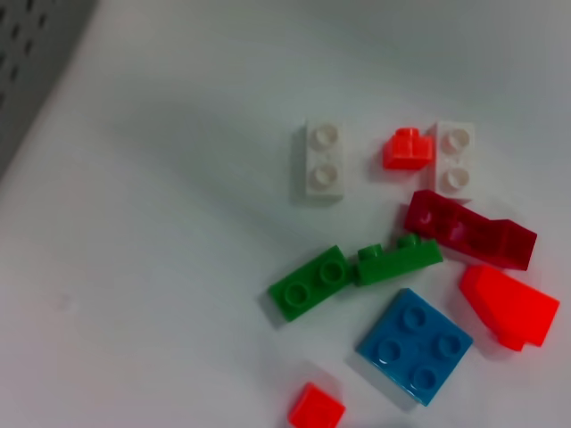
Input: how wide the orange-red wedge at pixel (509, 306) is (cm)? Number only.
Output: 2.3
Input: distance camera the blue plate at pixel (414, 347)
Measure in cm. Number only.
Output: 20.1
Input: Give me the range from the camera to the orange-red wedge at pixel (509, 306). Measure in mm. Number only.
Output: 201
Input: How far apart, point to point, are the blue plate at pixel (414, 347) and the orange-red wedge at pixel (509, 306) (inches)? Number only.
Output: 1.5
